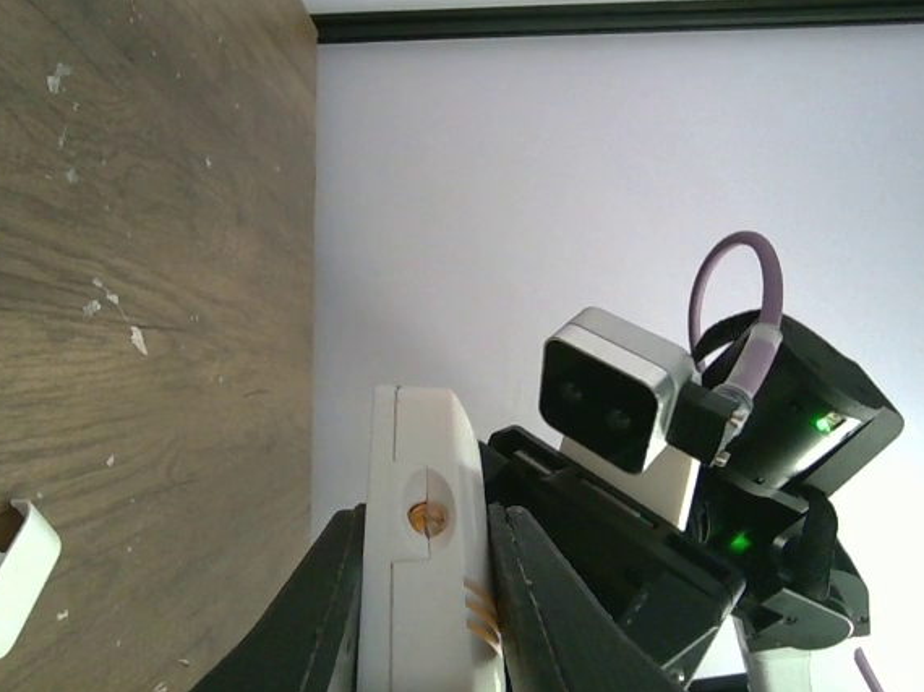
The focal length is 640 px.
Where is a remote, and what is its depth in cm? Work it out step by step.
Pixel: (419, 569)
Edge pixels: (363, 542), (487, 542)
Span in the image = 487 - 363 = 124 px
True span ≈ 1.6 cm
Distance from the camera = focal length * true span / span in the image = 640 * 1.6 / 124 = 8.3 cm
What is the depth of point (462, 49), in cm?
85.0
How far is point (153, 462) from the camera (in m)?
0.394
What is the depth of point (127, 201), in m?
0.368
